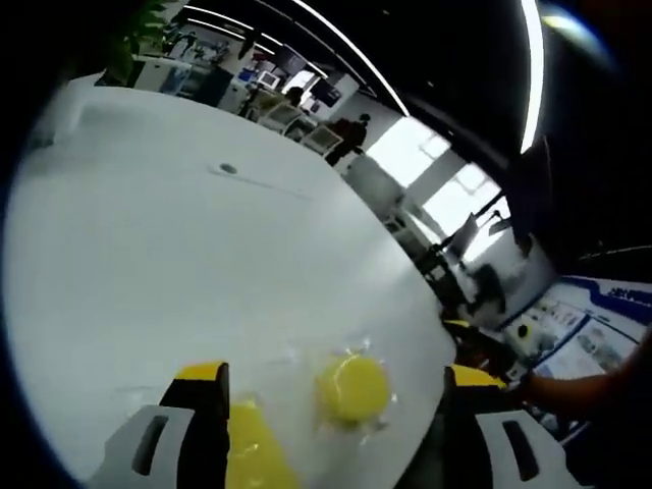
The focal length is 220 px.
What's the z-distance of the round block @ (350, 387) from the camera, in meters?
~0.188 m

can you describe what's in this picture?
a wide, tilted view from a gripper over a white table with a round yellow object in clear wrapping on it, and an office with chairs, people and bright windows behind.

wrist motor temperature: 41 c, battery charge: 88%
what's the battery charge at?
the battery charge is at 88%.

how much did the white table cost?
can't tell from a photo

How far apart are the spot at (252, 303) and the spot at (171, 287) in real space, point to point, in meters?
~0.094 m

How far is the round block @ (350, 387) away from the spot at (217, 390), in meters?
~0.147 m

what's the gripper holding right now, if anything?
doesn't look like it's holding anything

